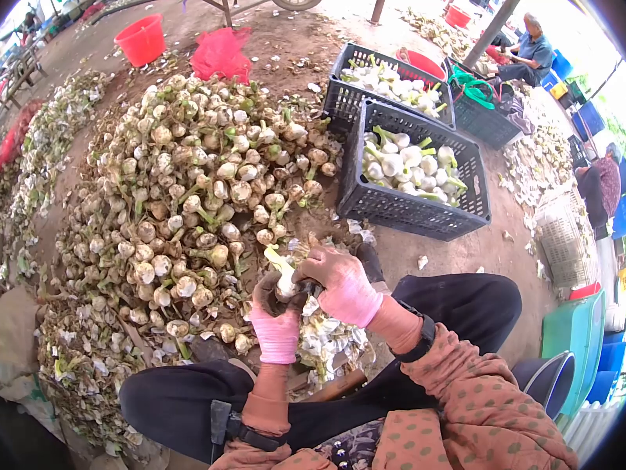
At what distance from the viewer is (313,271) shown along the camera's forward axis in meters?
0.30

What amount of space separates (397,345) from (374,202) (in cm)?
41.5

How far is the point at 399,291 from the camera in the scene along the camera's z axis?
570 mm

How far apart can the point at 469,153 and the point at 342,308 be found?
75.1 centimetres

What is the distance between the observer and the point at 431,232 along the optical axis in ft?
2.43

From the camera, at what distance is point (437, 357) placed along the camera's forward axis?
25.9cm

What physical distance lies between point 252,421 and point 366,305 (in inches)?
8.86

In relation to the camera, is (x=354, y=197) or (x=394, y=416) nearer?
(x=394, y=416)

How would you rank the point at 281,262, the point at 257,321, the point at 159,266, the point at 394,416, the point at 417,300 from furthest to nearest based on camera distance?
the point at 159,266 → the point at 417,300 → the point at 281,262 → the point at 257,321 → the point at 394,416

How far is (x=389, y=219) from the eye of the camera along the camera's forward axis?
2.363ft

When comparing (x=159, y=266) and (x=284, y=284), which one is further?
(x=159, y=266)

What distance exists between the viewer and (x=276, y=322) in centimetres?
32.2

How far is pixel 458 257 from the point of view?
78.3cm

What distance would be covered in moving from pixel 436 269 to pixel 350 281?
1.946ft

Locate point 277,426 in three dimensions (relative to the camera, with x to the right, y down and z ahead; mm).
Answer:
(-44, 263, 248)

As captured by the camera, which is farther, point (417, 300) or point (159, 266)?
point (159, 266)

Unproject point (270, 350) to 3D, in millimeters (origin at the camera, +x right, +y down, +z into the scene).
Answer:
(-58, 163, 309)

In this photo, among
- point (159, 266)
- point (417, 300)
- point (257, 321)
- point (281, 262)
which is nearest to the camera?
point (257, 321)

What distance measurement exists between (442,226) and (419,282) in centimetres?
25.5

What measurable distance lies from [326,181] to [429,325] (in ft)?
1.92

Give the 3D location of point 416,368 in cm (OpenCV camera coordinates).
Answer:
(14.3, 18.2, 27.1)

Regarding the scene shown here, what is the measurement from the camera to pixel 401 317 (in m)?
0.30

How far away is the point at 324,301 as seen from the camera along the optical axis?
1.002ft
